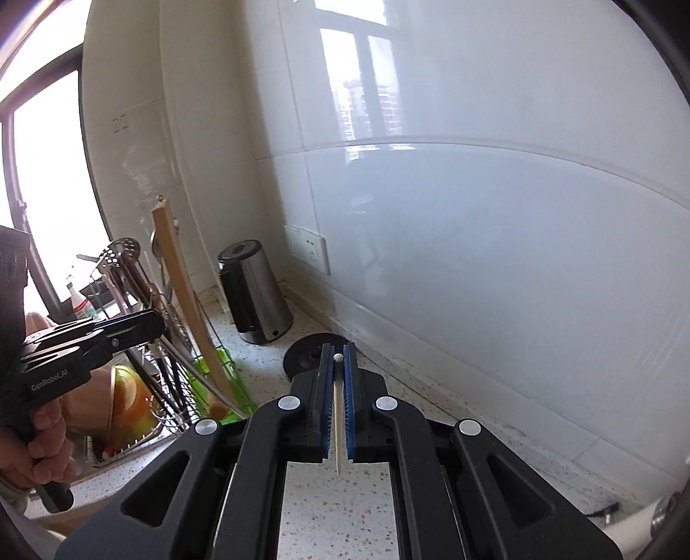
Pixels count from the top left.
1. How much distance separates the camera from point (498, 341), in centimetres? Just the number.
29.5
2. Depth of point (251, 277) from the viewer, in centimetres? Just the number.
58.4
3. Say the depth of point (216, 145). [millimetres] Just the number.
551
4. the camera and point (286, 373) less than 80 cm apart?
yes
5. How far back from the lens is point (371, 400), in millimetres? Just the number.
83
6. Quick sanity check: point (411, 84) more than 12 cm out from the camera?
yes
